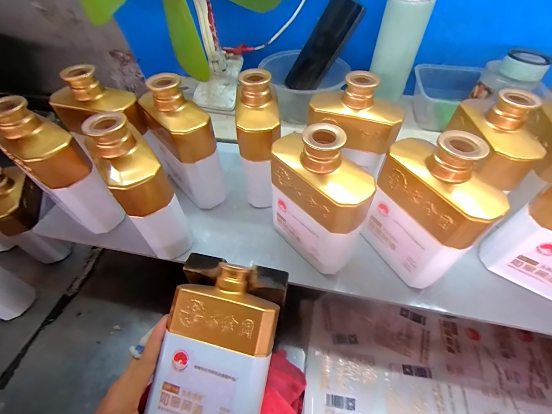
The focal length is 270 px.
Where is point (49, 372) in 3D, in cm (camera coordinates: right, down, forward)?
(-32.1, 23.4, 37.8)

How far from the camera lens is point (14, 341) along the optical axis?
0.408 m

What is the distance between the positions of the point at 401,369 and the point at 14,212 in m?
0.618

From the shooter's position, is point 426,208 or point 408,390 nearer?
point 426,208

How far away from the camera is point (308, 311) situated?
40.9 cm

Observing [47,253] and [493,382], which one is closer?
[493,382]

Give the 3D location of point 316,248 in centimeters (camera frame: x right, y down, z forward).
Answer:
(4.7, 4.7, 30.2)

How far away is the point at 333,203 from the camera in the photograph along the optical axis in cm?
22.9

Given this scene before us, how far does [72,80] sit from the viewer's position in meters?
0.321

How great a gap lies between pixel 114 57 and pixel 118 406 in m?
0.710

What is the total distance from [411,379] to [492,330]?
151mm

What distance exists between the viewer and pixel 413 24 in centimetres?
37.1

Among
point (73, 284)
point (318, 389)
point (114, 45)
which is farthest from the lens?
point (114, 45)

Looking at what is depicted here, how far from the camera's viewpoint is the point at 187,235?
0.336 m

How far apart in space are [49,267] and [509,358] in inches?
29.95

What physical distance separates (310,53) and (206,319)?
45.2 cm

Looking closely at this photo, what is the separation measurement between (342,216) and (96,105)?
339 mm

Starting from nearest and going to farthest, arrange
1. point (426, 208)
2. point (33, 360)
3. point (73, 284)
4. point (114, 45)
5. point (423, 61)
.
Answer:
point (426, 208), point (33, 360), point (73, 284), point (423, 61), point (114, 45)

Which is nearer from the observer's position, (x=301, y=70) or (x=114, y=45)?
(x=301, y=70)

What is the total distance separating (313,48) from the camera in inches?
18.22

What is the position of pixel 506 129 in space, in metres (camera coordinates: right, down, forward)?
(0.246, -0.083, 0.283)

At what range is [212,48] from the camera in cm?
47.7

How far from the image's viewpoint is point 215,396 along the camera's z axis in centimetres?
25.4
